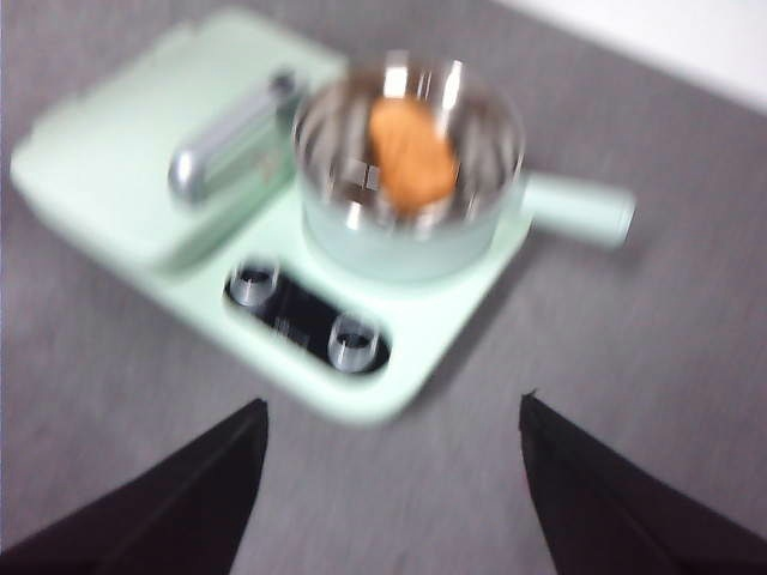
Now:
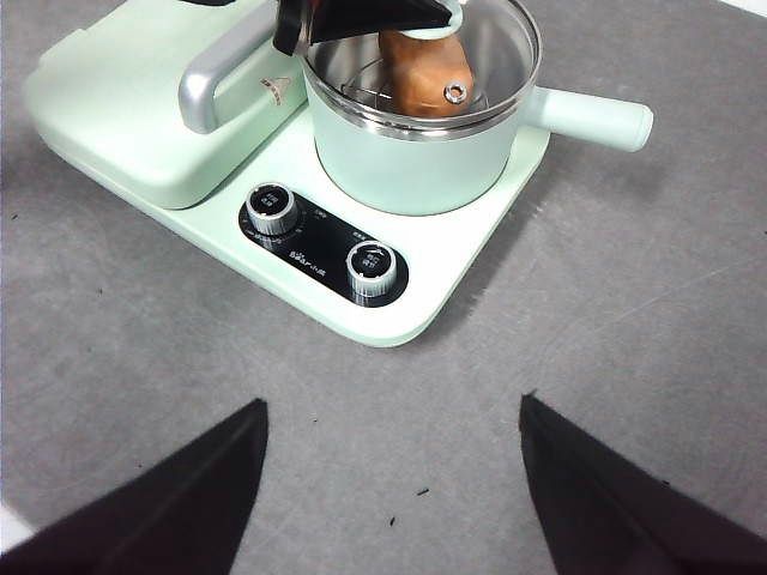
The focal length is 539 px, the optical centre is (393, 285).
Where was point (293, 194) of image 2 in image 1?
[279, 262]
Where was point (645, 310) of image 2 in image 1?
[626, 384]
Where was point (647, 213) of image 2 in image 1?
[629, 284]
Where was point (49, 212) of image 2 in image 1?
[35, 271]
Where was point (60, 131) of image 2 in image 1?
[49, 198]
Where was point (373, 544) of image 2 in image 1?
out of view
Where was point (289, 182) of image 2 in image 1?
[275, 251]
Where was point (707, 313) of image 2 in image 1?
[688, 387]
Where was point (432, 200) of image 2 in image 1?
[415, 274]
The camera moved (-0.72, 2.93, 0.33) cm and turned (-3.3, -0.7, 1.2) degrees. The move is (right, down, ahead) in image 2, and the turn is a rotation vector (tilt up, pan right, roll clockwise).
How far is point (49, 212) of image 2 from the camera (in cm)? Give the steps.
Same point in image 1: (35, 271)
Lens distortion: small
With the camera's turn undone = (35, 271) rotated by (3.3, 0.7, -1.2) degrees = (43, 247)
Shift in y = 247 - 212 = 35 px
Pixels from centre = 247 - 285 = -38 px
Depth = (focal length * move down - pixels from centre * move ahead) / shift = (539 * 2.93 - (-38) * 0.33) / 35 = (1579.27 - (-12.54)) / 35 = 1591.81 / 35 = 45.5 cm
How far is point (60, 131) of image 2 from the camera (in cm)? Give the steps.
Same point in image 1: (49, 198)
Lens distortion: small
With the camera's turn undone = (49, 198) rotated by (3.3, 0.7, -1.2) degrees = (53, 174)
Shift in y = 174 - 131 = 43 px
Pixels from centre = 174 - 285 = -111 px
Depth = (focal length * move down - pixels from centre * move ahead) / shift = (539 * 2.93 - (-111) * 0.33) / 43 = (1579.27 - (-36.63)) / 43 = 1615.9 / 43 = 37.6 cm
